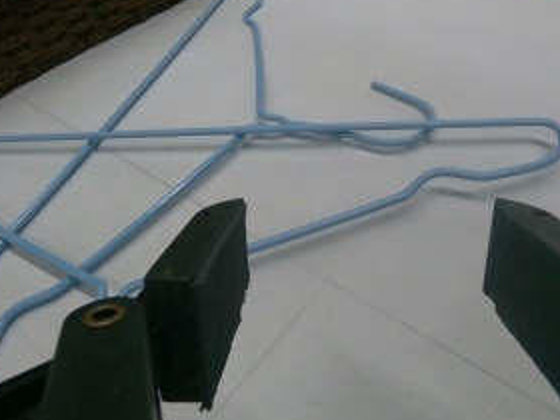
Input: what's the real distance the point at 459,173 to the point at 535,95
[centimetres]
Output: 8.3 cm
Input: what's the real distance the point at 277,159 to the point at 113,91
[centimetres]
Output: 14.8 cm
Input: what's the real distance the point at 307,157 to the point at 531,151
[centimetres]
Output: 11.6 cm
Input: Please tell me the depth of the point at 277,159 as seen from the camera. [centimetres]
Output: 23.8 cm
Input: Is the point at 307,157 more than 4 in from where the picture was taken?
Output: yes
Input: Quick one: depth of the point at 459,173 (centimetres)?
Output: 20.4 cm
